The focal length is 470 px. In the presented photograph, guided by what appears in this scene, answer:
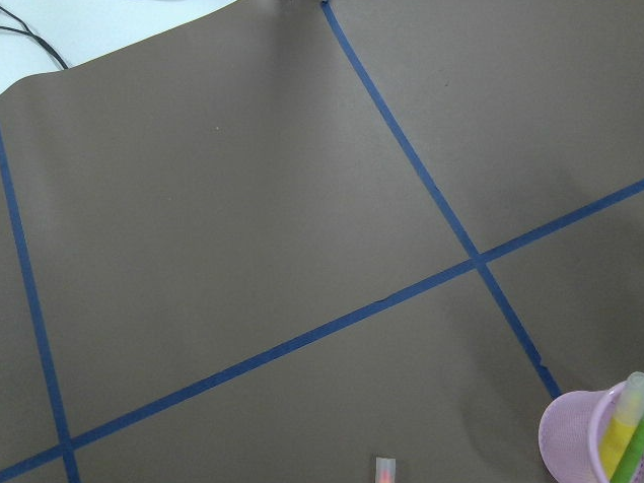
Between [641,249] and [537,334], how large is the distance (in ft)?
0.43

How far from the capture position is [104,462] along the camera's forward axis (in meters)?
0.40

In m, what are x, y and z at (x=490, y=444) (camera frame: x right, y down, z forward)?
(0.139, 0.168, 0.388)

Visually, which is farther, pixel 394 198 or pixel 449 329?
pixel 394 198

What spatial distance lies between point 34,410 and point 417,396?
34.0 centimetres

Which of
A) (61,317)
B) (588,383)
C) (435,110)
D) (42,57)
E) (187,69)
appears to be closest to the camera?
(588,383)

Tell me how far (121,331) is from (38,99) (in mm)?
296

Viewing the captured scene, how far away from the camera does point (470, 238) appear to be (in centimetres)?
44.9

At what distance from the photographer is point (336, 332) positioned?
0.43m

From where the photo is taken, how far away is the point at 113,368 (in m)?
0.43

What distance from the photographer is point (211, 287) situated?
1.472 feet

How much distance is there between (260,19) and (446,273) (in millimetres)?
366

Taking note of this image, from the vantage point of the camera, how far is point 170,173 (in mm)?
493

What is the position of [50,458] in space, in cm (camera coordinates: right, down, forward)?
(-23.6, 18.8, 40.6)

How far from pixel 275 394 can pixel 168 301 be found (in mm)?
134

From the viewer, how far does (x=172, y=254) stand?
1.516 feet

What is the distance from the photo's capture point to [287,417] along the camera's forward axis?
40.5cm

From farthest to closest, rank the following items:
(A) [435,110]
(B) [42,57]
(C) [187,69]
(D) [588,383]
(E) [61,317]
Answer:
(B) [42,57]
(C) [187,69]
(A) [435,110]
(E) [61,317]
(D) [588,383]

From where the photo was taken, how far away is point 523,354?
410 millimetres

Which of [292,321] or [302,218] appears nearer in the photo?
[292,321]

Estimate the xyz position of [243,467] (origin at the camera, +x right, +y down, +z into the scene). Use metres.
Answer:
(-0.065, 0.189, 0.394)

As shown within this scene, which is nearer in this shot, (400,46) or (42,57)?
(400,46)

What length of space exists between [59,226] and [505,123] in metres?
0.47
